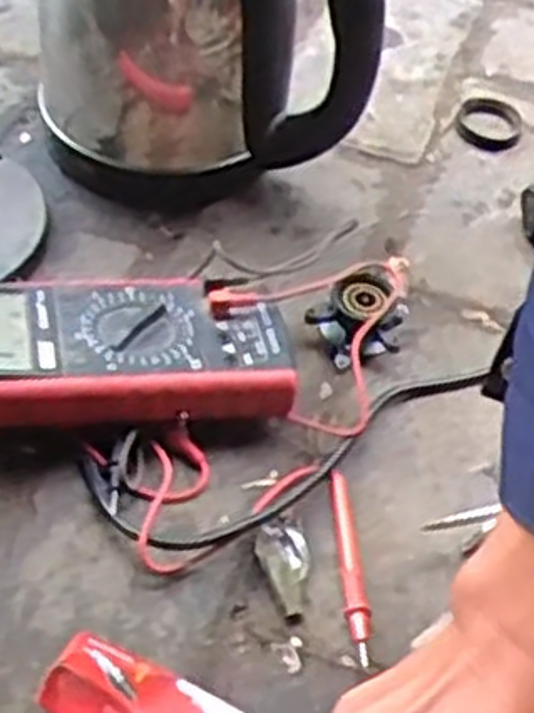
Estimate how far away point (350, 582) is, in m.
0.53
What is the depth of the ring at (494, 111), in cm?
77.2
